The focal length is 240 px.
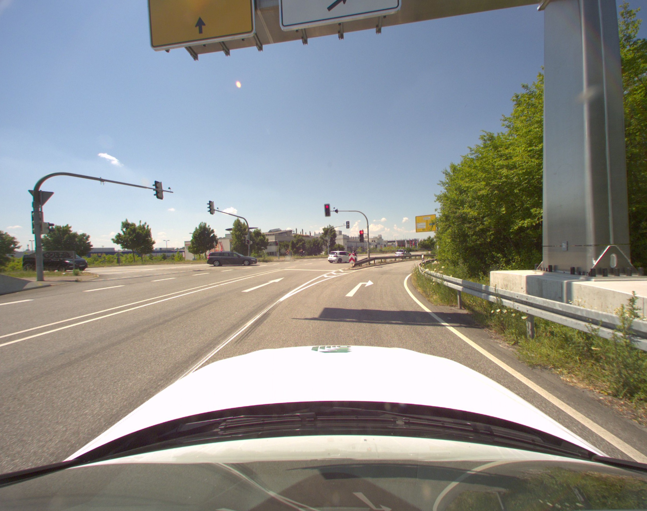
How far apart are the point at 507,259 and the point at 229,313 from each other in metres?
11.9

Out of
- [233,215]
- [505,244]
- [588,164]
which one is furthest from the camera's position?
[233,215]

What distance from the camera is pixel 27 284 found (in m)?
9.29

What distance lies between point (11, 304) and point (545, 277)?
13867 mm

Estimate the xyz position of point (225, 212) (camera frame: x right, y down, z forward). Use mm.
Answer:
(-11379, -4515, 26744)

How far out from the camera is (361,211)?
981 inches

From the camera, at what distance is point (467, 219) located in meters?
11.4

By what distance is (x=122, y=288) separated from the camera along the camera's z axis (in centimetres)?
965

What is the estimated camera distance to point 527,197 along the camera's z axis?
8.35 metres

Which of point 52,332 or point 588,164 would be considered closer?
point 52,332

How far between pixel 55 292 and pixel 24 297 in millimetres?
1065

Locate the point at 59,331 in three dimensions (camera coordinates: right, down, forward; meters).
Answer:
(-4.95, 1.42, 4.46)

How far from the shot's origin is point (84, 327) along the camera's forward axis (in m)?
4.73

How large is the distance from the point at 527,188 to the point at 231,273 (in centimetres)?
1594

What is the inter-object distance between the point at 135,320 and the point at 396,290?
8198 millimetres

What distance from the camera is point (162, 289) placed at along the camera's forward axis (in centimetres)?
937

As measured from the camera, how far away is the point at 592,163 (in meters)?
4.96

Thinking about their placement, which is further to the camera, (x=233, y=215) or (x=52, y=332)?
(x=233, y=215)

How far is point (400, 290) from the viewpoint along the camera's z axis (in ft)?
31.1

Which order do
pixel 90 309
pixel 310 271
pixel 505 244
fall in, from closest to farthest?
pixel 90 309, pixel 505 244, pixel 310 271

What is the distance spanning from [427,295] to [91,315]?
928 cm

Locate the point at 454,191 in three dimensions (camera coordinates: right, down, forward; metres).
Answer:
(6.47, -3.18, 12.36)

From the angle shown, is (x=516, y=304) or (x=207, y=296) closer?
(x=516, y=304)
